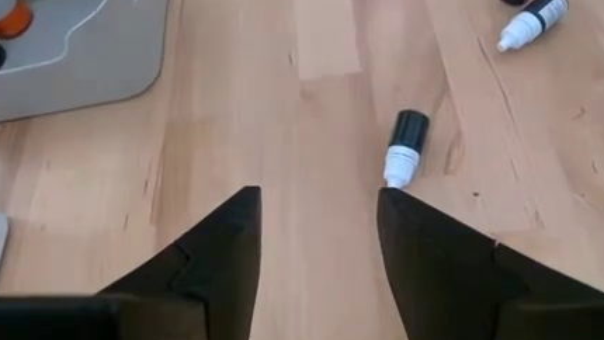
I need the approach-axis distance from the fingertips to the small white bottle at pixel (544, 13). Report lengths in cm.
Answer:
Measured along the approach axis, the fingertips are short of the small white bottle at pixel (544, 13) by 18.3 centimeters.
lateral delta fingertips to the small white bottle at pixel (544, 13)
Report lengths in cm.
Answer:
In the left-right direction, the small white bottle at pixel (544, 13) is displaced from the claw by 14.8 centimeters to the right.
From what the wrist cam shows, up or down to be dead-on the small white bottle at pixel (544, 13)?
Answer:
Aiming the end effector at the small white bottle at pixel (544, 13) requires, in the camera image, a move up.
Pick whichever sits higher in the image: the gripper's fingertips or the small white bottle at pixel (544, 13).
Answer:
In the image, the small white bottle at pixel (544, 13) appears higher than the gripper's fingertips.
